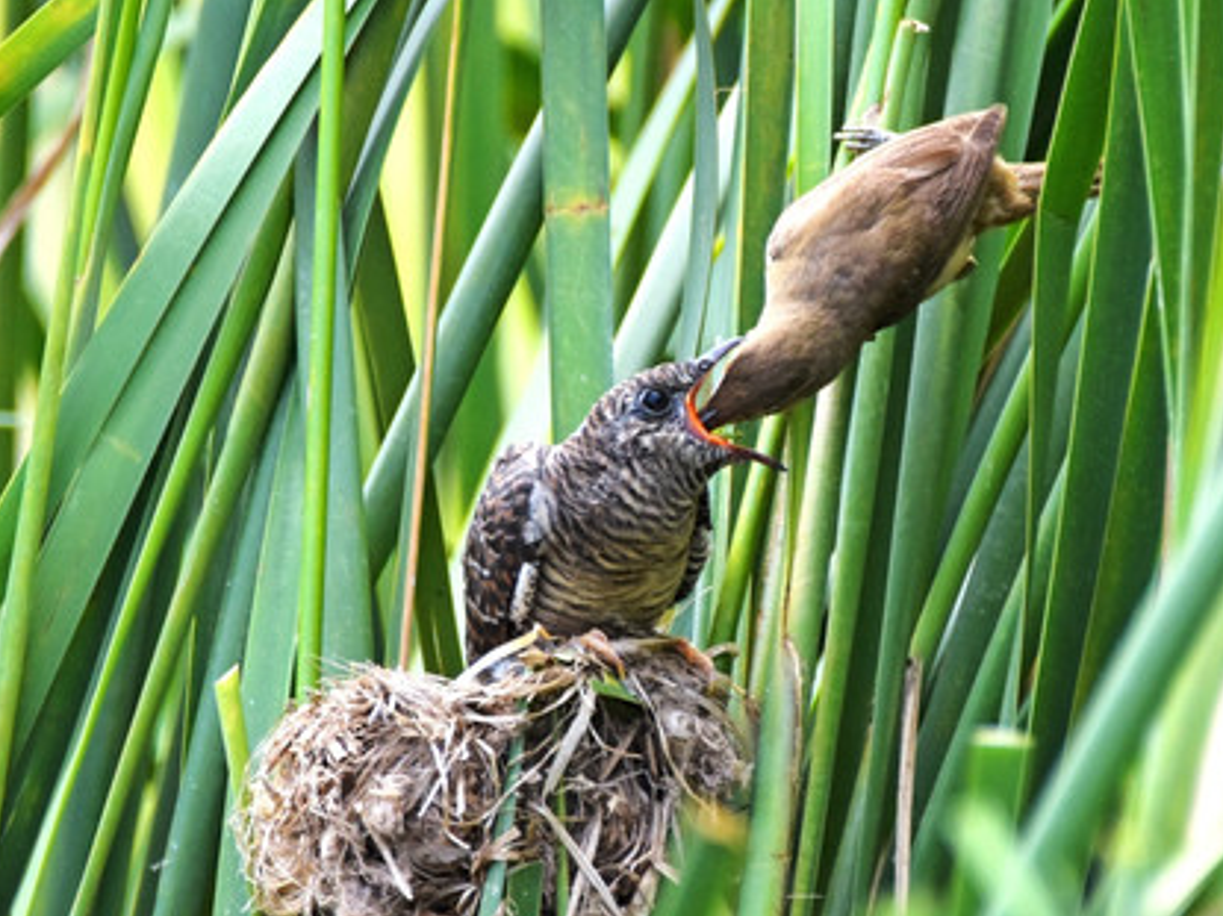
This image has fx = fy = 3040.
The span of the brown adult bird at (870, 254) from edge to edge is 4 cm.
The woven grass nest at (446, 787) is at a depth of 86 cm.
